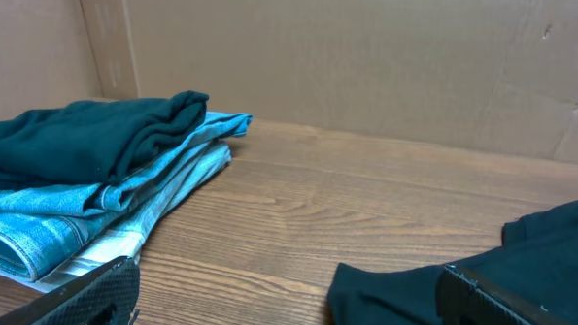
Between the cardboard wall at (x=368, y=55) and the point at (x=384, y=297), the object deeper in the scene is the cardboard wall at (x=368, y=55).
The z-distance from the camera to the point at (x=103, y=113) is 0.318 m.
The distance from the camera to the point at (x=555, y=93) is 0.523 m.
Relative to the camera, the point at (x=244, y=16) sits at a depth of 0.549 m.
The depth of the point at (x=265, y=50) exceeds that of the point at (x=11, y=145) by 0.310 m.
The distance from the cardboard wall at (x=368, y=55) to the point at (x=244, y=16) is 0.227 m.
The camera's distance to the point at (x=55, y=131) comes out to 0.282 m.
